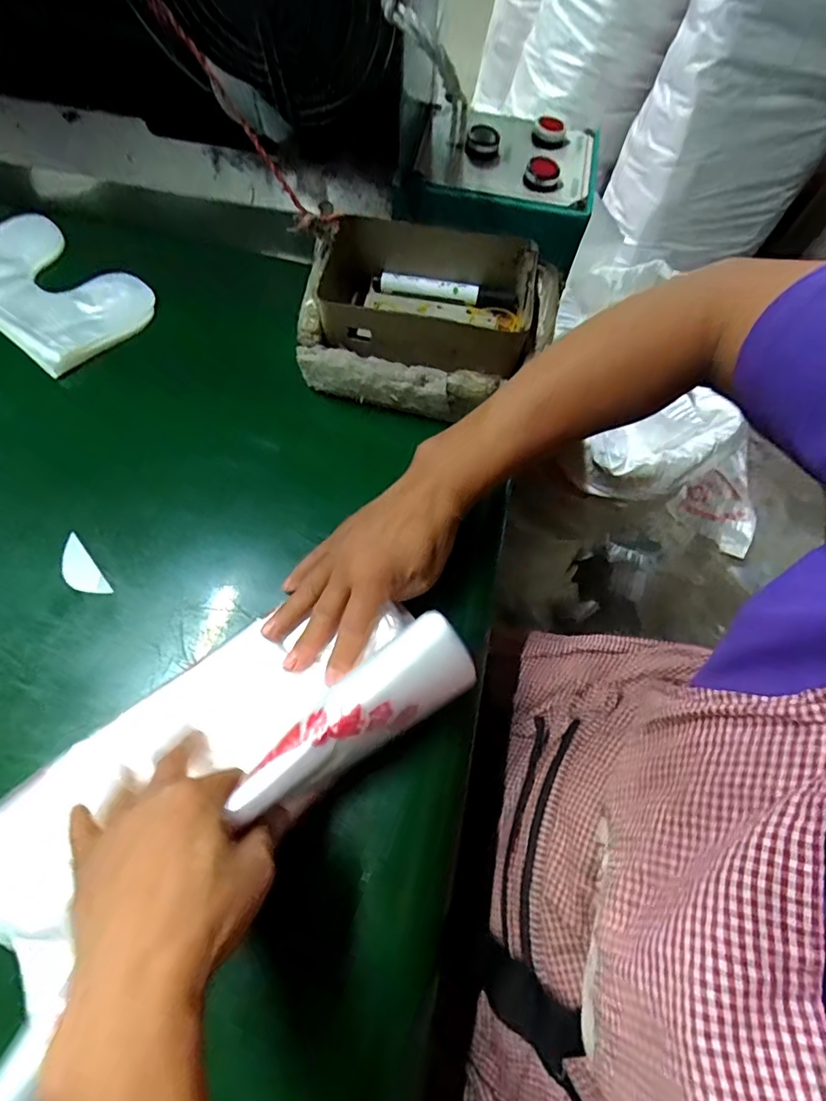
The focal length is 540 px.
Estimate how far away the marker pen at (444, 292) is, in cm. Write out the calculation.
Opposite edges: (372, 281), (517, 302)
Real size across the line of sight ≈ 13.1 cm
Size in pixels = √((517 - 372)² + (302 - 281)²) = 147 px
Distance = focal length · real size / size in pixels = 540 · 13.1 / 147 = 48.1 cm
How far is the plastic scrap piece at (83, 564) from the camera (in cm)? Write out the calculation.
Opposite edges: (70, 533), (111, 595)
Real size across the line of sight ≈ 5.5 cm
Size in pixels = √((111 - 70)² + (595 - 533)²) = 74 px
Distance = focal length · real size / size in pixels = 540 · 5.5 / 74 = 40.1 cm
